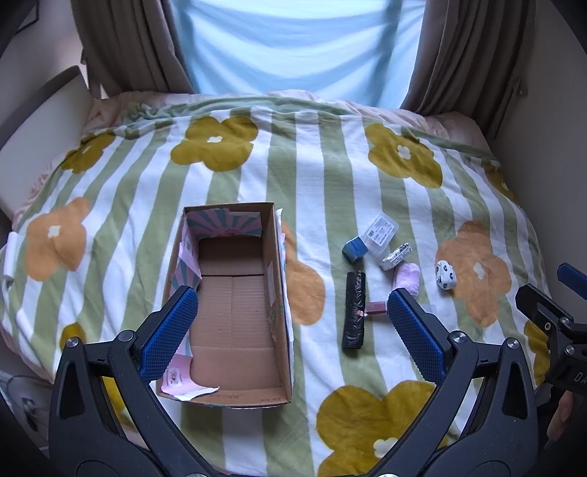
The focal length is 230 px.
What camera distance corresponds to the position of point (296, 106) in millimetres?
669

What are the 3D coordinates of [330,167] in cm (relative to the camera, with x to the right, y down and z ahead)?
(9.2, -14.9, 54.2)

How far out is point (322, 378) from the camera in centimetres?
30.8

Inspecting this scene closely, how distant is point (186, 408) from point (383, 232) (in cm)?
51.3

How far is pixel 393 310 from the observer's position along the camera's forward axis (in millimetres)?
102

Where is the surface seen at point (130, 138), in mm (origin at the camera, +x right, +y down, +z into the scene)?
(-590, -323, 613)

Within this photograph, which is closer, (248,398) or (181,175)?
(248,398)

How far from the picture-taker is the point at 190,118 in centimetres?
65.6

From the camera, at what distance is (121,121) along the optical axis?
65.1 centimetres

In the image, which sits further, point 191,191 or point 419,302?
point 191,191

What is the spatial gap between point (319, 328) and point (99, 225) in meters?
0.555

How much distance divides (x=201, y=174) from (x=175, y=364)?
0.425m

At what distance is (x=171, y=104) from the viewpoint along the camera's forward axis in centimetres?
70.1

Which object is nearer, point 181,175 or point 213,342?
point 213,342

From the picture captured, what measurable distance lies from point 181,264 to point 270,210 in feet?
0.592

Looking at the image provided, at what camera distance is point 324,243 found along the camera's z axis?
474mm

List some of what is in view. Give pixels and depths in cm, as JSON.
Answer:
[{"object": "black roll", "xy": [354, 309], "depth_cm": 37.6}, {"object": "striped flower blanket", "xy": [330, 173], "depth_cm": 53.8}]

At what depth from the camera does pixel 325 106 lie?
672 millimetres
